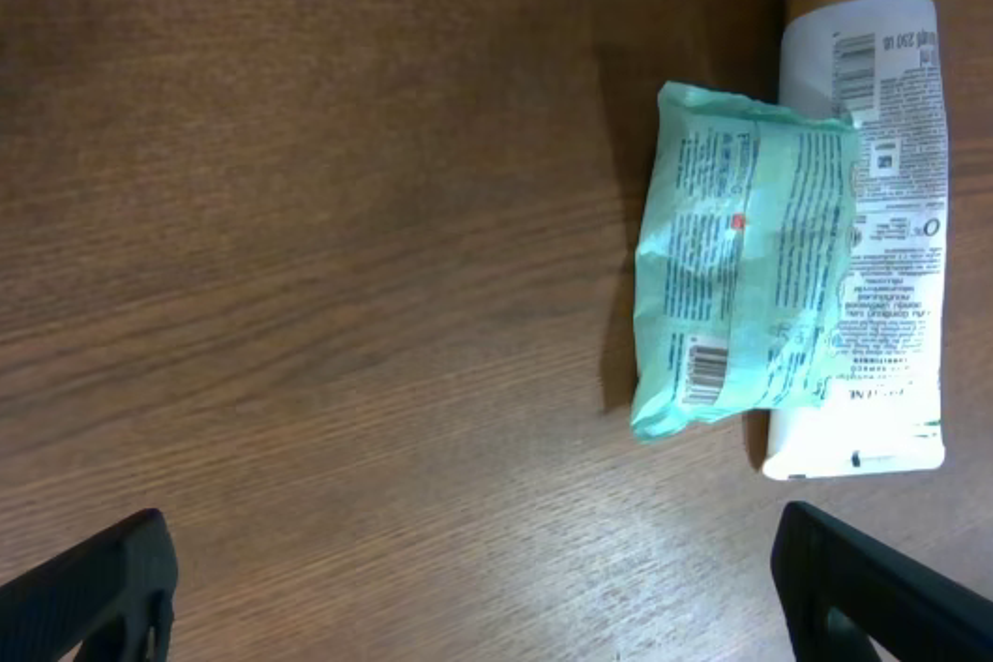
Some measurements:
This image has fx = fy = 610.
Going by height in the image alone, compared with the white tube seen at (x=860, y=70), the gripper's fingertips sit lower.
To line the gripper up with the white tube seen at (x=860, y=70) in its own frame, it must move 0.06 meters up.
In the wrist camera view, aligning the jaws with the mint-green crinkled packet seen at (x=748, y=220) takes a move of 0.09 meters to the right and 0.01 meters up.
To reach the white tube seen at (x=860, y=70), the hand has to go right.
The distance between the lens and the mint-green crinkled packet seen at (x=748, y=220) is 0.21 meters.
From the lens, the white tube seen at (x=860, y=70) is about 0.22 meters away.
